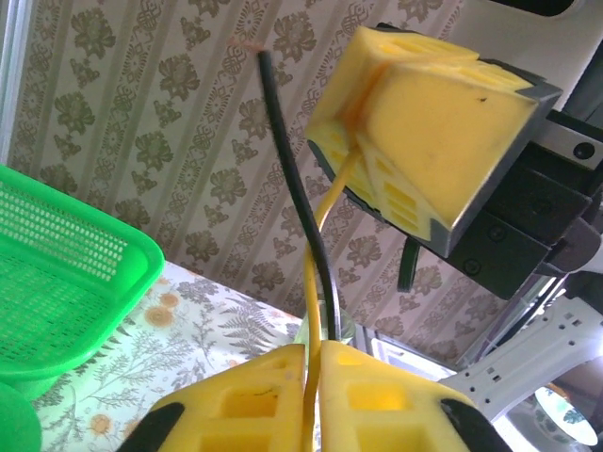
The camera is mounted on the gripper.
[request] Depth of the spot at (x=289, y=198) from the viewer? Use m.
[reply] Somewhere near 0.663 m.
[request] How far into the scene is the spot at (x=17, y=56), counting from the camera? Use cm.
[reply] 57.1 cm from the camera.
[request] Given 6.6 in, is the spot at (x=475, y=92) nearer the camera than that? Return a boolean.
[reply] true
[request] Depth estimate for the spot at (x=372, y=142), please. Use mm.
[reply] Depth: 75 mm.
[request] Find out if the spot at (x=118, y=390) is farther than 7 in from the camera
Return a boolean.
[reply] true
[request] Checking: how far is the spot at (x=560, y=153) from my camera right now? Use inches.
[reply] Maybe 4.9 in.
